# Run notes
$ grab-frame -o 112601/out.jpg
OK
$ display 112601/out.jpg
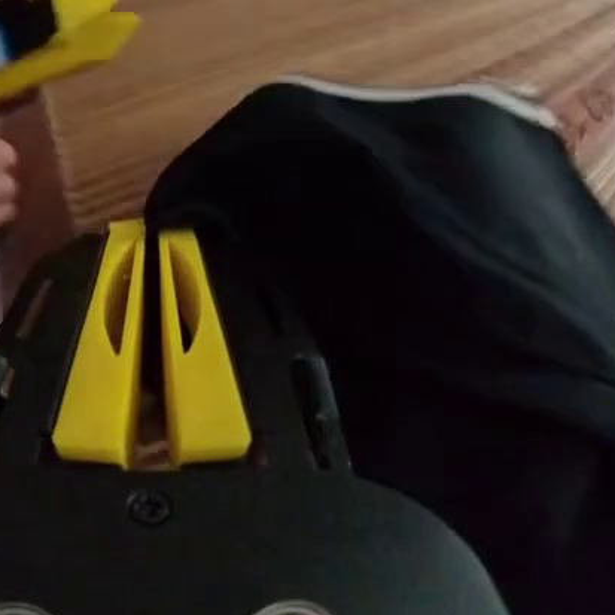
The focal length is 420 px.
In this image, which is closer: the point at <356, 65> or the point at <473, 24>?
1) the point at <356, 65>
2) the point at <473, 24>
1) the point at <356, 65>
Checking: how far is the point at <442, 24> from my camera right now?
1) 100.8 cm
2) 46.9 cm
2) 46.9 cm
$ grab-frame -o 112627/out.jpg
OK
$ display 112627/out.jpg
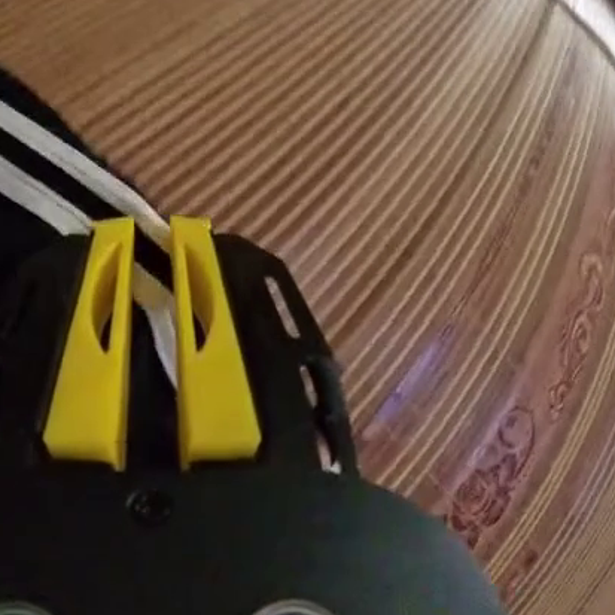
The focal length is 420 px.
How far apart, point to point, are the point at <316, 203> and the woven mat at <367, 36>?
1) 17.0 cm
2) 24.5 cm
1) 17.0 cm
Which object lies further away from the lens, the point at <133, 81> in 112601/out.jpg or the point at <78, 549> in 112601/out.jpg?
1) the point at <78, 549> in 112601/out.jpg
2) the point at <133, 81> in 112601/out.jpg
2) the point at <133, 81> in 112601/out.jpg
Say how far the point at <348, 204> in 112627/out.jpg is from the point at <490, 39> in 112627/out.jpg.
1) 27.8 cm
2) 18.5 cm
1) 27.8 cm
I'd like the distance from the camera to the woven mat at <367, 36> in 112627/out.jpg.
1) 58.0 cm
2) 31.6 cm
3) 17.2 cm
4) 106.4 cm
2) 31.6 cm
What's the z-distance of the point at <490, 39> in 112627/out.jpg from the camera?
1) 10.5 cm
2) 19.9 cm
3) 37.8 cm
3) 37.8 cm
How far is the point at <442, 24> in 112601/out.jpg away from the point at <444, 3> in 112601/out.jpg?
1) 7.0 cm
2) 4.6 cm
1) 7.0 cm
